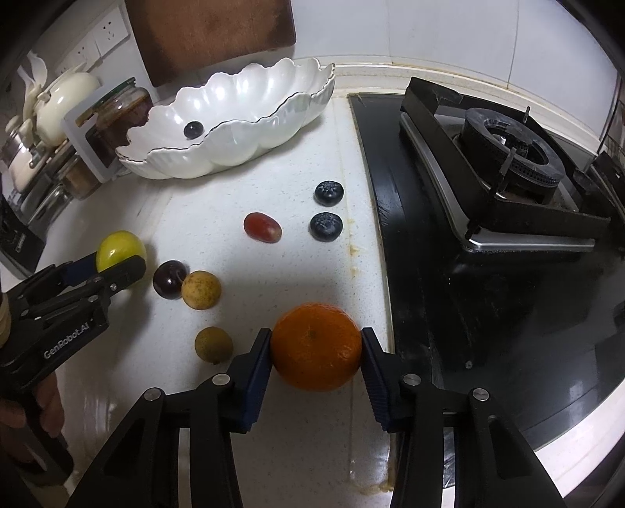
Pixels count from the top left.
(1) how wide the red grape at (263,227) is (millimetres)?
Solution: 19 millimetres
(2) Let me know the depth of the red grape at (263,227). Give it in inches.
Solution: 6.4 inches
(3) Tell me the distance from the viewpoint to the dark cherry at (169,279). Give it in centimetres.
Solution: 14.3 centimetres
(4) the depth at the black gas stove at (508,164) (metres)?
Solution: 0.100 metres
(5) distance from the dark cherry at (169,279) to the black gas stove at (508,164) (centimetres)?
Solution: 23.1 centimetres
